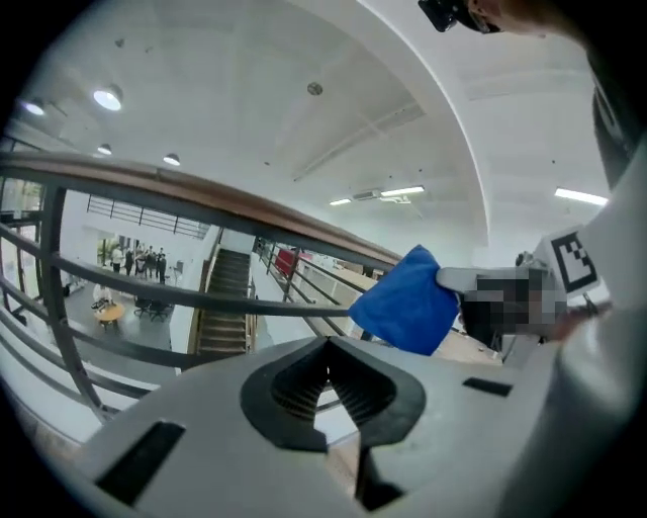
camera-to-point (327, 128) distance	2.81 m
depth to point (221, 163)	4.40 m
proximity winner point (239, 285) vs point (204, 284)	point (204, 284)
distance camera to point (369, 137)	2.54 m
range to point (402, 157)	2.80 m
